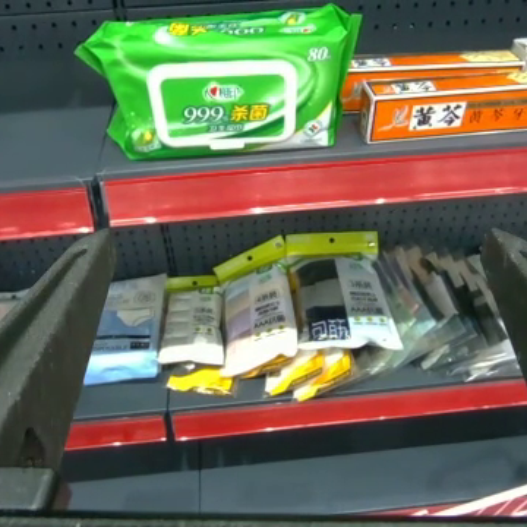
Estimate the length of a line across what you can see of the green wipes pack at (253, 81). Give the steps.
Actual span: about 18.0 cm
Edges: (115, 92), (344, 74)
Span in the image = sqrt((344 - 115)^2 + (92 - 74)^2) = 230 px
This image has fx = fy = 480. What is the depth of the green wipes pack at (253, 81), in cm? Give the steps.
Distance = focal length * actual span / span in the image = 480 * 18.0 / 230 = 37.6 cm
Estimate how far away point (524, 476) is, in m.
0.99
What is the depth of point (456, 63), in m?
0.45
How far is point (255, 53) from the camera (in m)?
0.36
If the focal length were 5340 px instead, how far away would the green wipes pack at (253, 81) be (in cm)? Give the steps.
Distance = focal length * actual span / span in the image = 5340 * 18.0 / 230 = 417.9 cm
